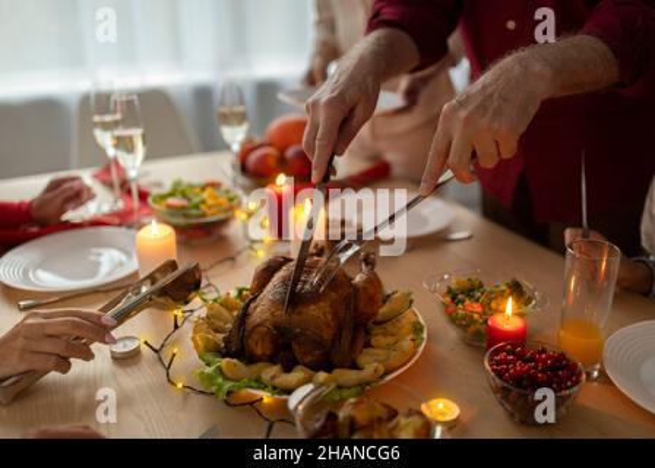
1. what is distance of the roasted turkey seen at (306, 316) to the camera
144.2 cm.
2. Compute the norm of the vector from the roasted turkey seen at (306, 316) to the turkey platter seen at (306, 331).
2.1 cm.
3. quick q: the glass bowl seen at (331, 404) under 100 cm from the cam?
No.
